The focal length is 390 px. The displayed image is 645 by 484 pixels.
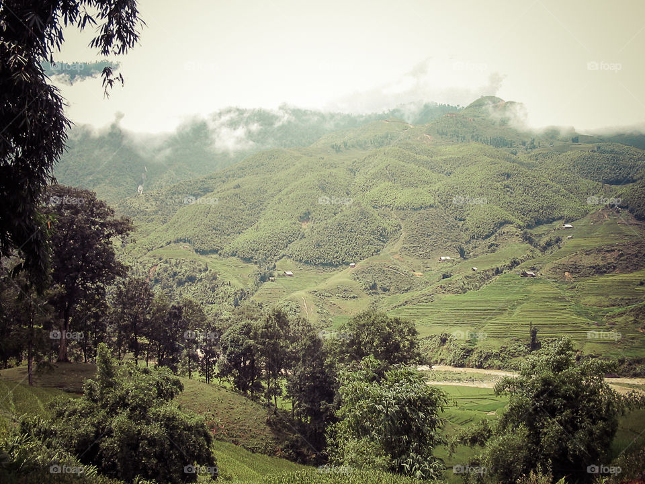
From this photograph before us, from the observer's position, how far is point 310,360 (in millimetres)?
41000

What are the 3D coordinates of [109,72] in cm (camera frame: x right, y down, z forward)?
(-463, -368, 854)

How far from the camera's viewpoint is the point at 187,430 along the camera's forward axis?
653 inches

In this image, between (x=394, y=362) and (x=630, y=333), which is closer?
(x=394, y=362)

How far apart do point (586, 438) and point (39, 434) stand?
21.3 metres

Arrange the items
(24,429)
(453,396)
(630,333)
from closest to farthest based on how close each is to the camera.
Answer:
(24,429)
(453,396)
(630,333)

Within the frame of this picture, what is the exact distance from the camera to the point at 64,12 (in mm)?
8375

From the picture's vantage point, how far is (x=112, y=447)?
13.9 meters

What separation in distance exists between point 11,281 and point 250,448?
22493 mm

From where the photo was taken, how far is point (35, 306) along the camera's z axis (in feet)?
71.6

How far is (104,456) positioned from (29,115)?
12.4m

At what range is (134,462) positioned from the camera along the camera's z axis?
14.4m

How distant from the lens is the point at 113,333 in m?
48.6

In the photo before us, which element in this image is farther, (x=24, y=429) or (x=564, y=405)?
(x=564, y=405)

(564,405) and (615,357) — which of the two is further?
(615,357)

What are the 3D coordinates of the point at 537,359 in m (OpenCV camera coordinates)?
(10.69, 5.84, 19.52)

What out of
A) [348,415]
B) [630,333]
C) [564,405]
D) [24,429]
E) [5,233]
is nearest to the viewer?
[5,233]

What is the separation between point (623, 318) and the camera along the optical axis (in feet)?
251

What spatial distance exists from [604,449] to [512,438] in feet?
11.9

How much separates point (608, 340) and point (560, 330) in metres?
9.07

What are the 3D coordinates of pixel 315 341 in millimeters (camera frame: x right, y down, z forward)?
(-773, 10857, 42938)

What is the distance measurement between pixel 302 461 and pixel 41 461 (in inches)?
1160

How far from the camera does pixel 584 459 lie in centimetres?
1678
